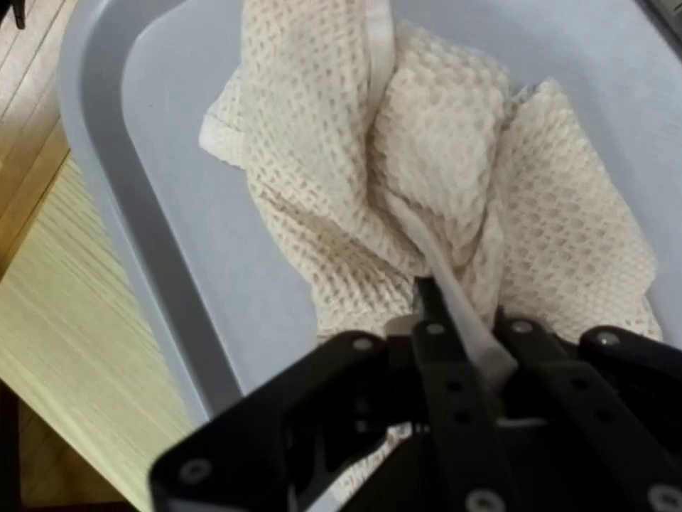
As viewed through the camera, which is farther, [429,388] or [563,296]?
[563,296]

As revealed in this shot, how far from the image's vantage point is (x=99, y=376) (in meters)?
0.275

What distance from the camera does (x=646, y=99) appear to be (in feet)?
0.567

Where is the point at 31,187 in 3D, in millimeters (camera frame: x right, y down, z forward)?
(-703, -156, 1199)

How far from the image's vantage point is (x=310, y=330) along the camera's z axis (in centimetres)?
23.1

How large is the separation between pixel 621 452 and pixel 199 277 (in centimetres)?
19.8

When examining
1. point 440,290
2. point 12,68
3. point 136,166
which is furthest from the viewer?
point 12,68

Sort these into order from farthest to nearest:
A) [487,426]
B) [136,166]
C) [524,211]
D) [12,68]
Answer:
1. [12,68]
2. [136,166]
3. [524,211]
4. [487,426]

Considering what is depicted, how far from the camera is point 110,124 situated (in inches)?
9.11

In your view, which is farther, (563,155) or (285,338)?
(285,338)

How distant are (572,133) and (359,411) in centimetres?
11.0

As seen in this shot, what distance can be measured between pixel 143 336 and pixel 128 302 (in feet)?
0.060

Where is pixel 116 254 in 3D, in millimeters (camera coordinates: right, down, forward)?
(-109, -1, 255)

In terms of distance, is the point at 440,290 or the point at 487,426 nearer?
the point at 487,426

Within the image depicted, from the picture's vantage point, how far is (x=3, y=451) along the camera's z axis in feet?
4.150

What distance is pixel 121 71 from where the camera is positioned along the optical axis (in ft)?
0.750

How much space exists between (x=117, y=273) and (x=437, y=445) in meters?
0.218

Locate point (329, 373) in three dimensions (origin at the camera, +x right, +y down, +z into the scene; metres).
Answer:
(-0.002, 0.025, 0.109)

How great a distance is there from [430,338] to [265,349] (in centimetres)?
13.6

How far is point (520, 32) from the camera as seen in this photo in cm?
18.0

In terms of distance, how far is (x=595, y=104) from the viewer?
17.8 centimetres

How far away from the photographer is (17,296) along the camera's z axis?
280mm

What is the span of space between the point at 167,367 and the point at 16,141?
3.828 ft
